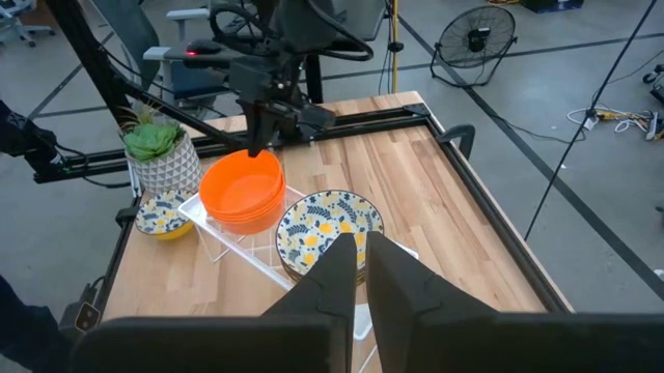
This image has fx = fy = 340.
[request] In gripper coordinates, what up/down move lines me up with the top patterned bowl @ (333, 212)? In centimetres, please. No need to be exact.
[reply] You'd move 12 centimetres down.
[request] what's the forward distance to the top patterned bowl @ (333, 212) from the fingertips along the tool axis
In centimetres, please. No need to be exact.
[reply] I'd say 30 centimetres.
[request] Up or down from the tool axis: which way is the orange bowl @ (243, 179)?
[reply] It's down in the gripper's frame.
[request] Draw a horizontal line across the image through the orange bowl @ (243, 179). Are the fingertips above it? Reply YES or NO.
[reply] NO.
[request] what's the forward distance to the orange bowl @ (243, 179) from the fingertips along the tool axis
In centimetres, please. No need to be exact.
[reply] I'd say 40 centimetres.
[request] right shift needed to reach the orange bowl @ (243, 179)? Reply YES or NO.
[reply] NO
